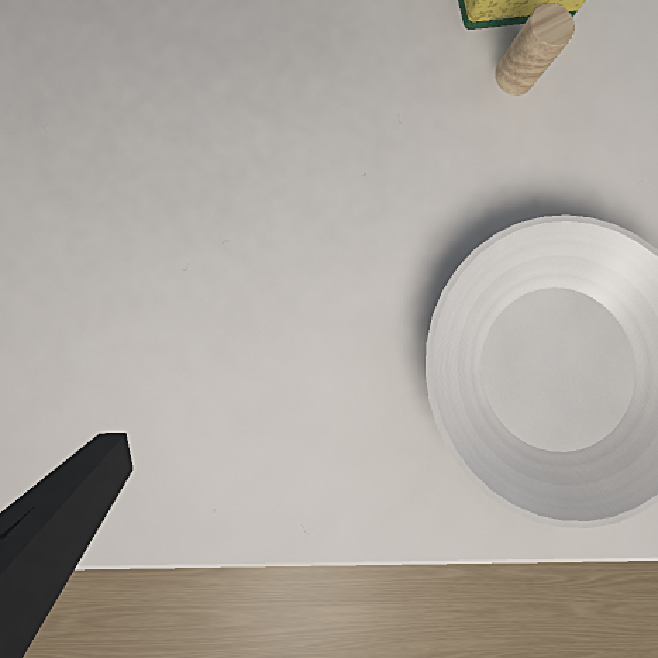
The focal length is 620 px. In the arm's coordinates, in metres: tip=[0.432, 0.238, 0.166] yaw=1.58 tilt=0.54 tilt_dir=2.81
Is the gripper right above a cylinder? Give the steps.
Cylinder: at (534, 48)
Going straight down, the gripper lands at: (343, 415)
Gap right in the image ≈ 0.079 m
Gap up in the image ≈ 0.162 m
Image right, in the arm's axes = (cos(yaw), sin(yaw)) = (cos(1.58), sin(1.58)) = (-0.009, 1.000)
Image up, in the arm's axes = (-sin(yaw), cos(yaw)) = (-1.000, -0.009)
Move = gap right × image right + gap up × image up = 0.079 × (-0.009, 1.000) + 0.162 × (-1.000, -0.009) = (-0.163, 0.078) m
Target = tip + move = (0.432, 0.238) + (-0.163, 0.078) = (0.269, 0.316) m
Distance to move = √((-0.163)² + 0.078²) = 0.181 m
Lined up (within 0.02 m)? 0.181 ≥ 0.02, so no
